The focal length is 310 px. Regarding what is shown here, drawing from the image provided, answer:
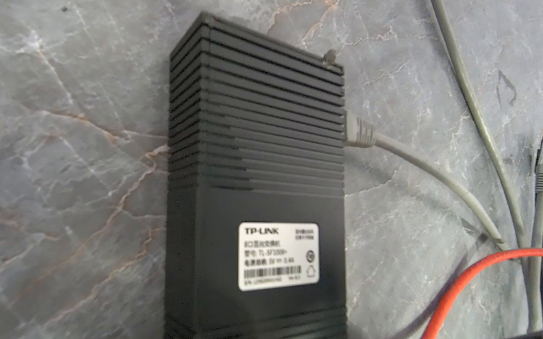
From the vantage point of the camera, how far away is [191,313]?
3.41 inches

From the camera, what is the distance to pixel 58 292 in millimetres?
83

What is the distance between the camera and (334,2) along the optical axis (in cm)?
18.9

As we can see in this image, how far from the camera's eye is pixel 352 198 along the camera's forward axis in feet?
0.589

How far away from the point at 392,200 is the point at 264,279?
0.412 feet

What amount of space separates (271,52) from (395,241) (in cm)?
13.7

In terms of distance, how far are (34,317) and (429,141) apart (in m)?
0.244

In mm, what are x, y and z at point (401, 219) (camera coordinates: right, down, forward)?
(75, 29, 208)

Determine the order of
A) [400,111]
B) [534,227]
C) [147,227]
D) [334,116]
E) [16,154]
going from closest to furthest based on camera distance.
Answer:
1. [16,154]
2. [147,227]
3. [334,116]
4. [400,111]
5. [534,227]

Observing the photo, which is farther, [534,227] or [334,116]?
[534,227]

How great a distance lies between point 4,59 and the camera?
0.081 m

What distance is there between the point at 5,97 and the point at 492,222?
1.062 ft

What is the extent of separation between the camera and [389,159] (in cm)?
20.6

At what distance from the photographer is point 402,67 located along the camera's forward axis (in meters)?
0.228

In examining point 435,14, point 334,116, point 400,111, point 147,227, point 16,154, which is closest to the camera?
point 16,154

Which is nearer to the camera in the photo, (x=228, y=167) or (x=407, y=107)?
(x=228, y=167)

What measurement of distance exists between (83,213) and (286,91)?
3.13 inches

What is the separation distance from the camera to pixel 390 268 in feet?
0.640

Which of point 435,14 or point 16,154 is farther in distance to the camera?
point 435,14

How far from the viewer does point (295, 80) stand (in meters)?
0.120

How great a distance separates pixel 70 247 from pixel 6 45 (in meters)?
0.059

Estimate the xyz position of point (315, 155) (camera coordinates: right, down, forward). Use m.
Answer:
(0.015, -0.004, 0.123)

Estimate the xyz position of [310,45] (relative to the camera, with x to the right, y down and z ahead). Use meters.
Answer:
(0.018, -0.059, 0.171)
